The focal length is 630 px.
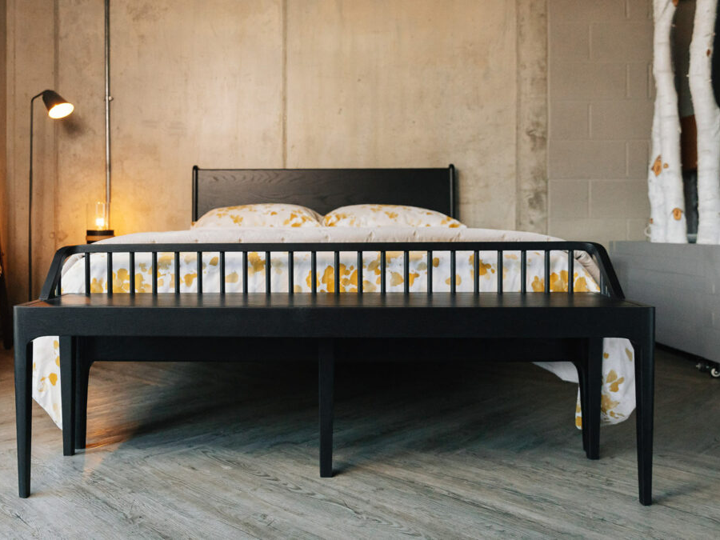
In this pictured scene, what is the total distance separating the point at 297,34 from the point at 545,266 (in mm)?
3051

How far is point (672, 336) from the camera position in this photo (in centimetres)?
366

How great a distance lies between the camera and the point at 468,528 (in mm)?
1523

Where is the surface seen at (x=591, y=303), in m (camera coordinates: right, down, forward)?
(0.59, 0.09, 1.68)

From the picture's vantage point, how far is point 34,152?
4.34 m

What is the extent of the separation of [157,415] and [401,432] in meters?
0.94

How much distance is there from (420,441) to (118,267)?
120 centimetres

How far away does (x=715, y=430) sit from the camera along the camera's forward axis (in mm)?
2384

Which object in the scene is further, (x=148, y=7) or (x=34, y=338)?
(x=148, y=7)

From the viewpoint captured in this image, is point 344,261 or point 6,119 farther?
point 6,119

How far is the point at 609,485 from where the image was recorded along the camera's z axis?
1822mm

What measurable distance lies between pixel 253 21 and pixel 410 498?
3.75m

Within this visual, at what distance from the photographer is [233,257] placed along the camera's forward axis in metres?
2.15

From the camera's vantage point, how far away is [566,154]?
454cm

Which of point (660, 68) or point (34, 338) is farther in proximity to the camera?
point (660, 68)

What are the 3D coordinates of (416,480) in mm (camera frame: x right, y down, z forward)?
(159, 599, 1817)

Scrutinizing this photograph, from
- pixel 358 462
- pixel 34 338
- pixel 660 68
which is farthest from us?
pixel 660 68

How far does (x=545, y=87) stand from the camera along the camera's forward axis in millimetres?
4542

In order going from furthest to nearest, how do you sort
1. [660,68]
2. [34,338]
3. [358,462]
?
1. [660,68]
2. [358,462]
3. [34,338]

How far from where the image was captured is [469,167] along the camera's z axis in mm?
4557

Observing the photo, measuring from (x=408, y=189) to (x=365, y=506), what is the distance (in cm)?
306

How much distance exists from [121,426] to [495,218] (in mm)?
3090

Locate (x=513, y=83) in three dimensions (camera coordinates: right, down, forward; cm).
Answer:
(107, -131, 455)
